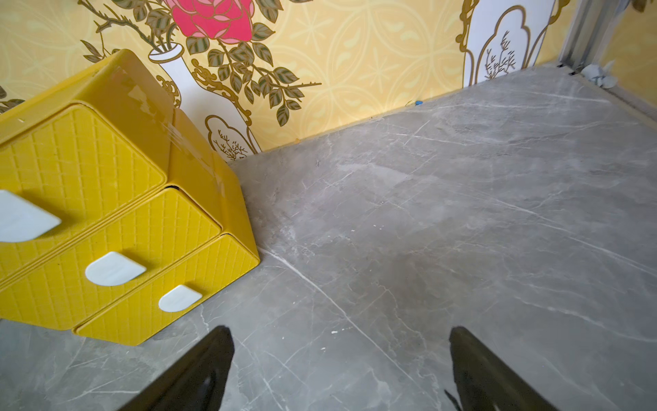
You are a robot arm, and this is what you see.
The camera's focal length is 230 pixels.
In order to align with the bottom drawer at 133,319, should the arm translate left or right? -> left
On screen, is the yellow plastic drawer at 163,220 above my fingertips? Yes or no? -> yes
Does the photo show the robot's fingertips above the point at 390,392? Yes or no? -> yes
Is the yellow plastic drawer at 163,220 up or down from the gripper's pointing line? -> down
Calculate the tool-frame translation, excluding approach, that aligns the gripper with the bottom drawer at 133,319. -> left by 0.239m, then down by 0.141m
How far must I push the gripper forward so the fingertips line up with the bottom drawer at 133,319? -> 0.122m
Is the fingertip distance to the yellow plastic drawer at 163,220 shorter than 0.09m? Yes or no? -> no
